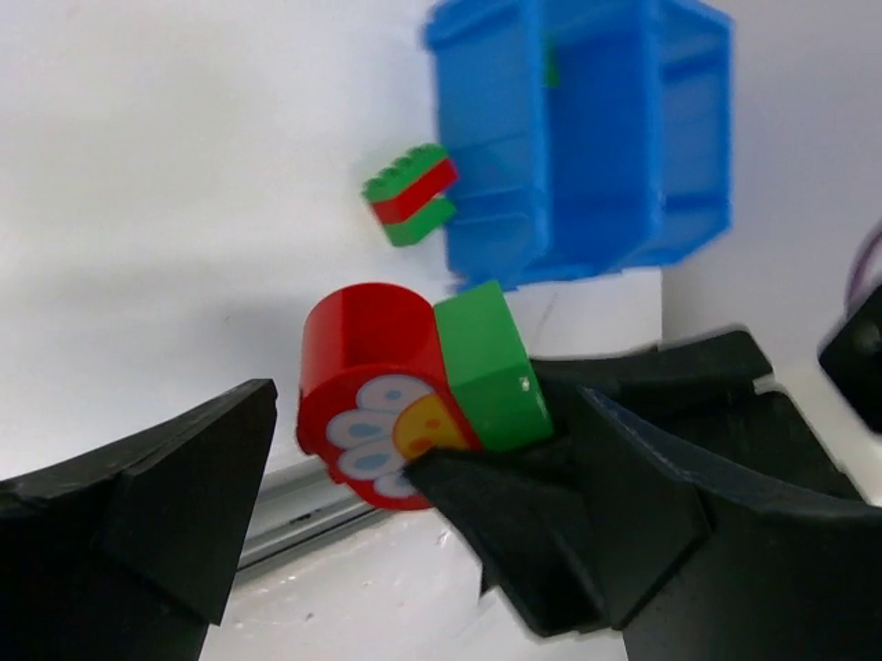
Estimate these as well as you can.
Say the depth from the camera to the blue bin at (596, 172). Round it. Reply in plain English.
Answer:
The blue bin sits about 48 cm away.
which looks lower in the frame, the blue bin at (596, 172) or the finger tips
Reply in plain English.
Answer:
In the frame, the finger tips appear lower than the blue bin at (596, 172).
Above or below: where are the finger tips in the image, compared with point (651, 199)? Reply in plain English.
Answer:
In the image, the finger tips are below point (651, 199).
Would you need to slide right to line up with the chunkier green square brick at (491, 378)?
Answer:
yes
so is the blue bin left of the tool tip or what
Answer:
no
